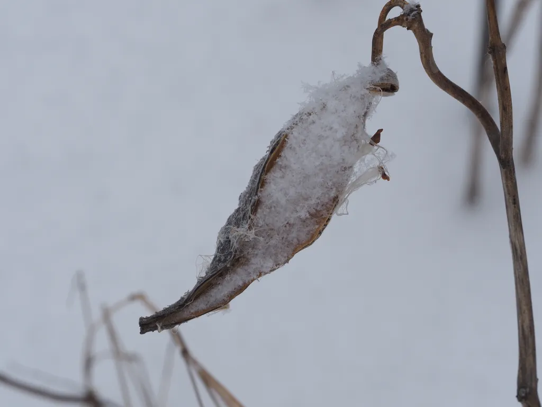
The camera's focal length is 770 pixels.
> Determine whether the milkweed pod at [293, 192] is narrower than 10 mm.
No
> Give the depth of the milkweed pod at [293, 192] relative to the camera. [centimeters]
Estimated at 20.8 cm.
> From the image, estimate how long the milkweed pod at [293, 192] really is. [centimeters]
My estimate is 9.6 cm.
